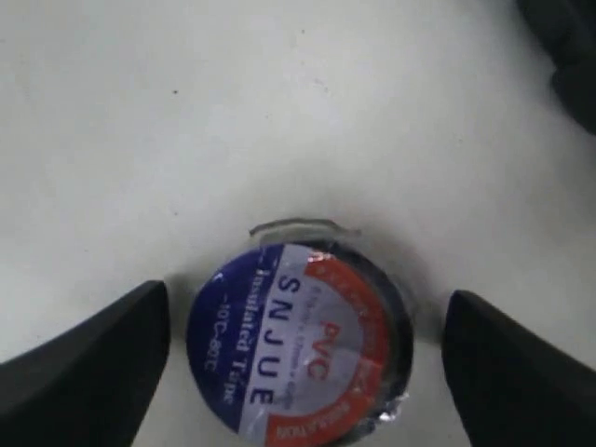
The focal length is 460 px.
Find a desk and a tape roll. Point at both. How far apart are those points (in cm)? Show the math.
Desk: at (187, 112), depth ≈ 13.2 cm
Tape roll: at (298, 358), depth ≈ 10.3 cm
Offset in the image plane ≈ 6.9 cm
Depth offset = 13.2 - 10.3 = 2.9 cm
Total distance = √(offset in the image plane² + depth offset²) = √(6.9² + 2.9²) = 7.5 cm
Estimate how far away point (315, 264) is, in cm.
10.4
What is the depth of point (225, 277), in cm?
10.7
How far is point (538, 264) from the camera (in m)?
0.13
